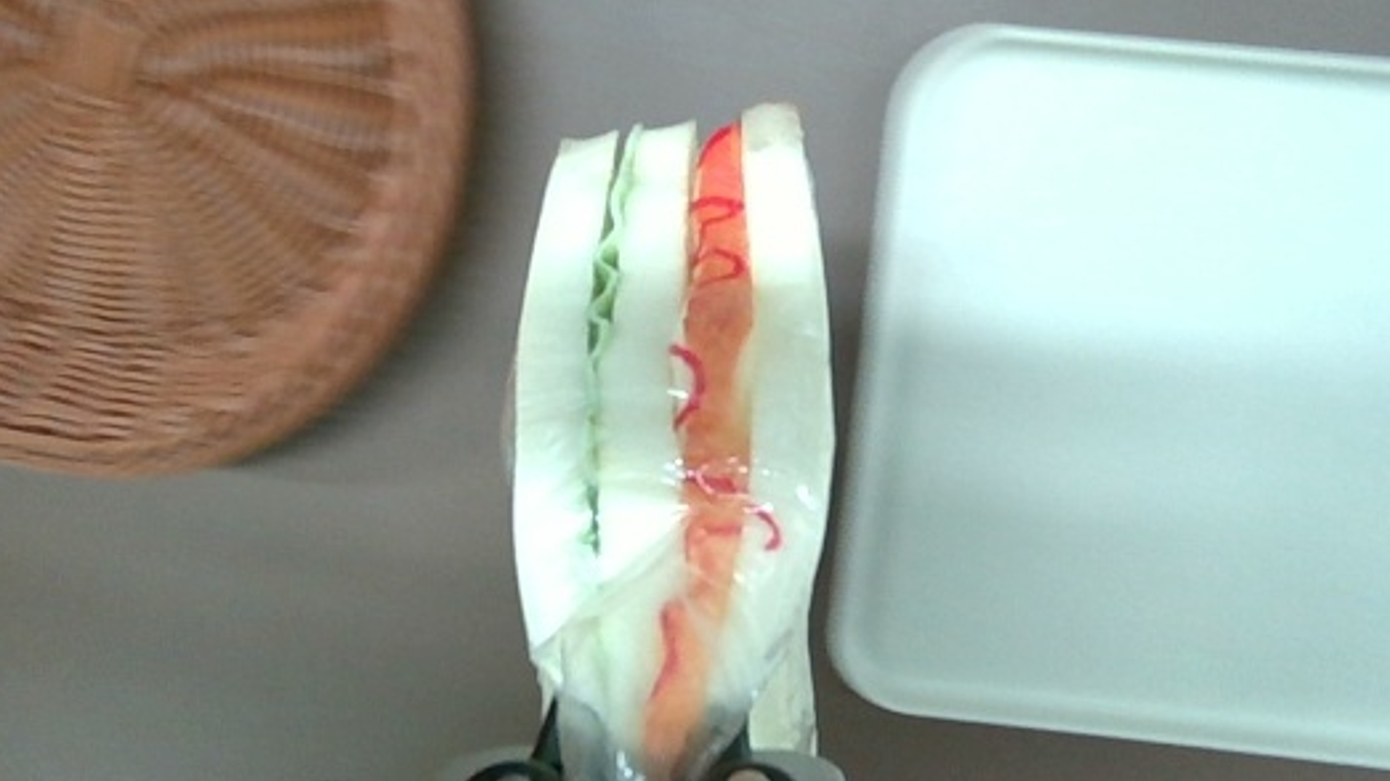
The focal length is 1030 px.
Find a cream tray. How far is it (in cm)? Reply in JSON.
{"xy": [1237, 362], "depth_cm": 38.0}
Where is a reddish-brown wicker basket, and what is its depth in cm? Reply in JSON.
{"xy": [120, 70], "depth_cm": 37.2}
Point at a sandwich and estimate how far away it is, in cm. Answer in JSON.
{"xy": [673, 429], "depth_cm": 14.8}
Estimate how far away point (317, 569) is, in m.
0.433
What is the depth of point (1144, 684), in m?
0.415
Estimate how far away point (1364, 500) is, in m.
0.389
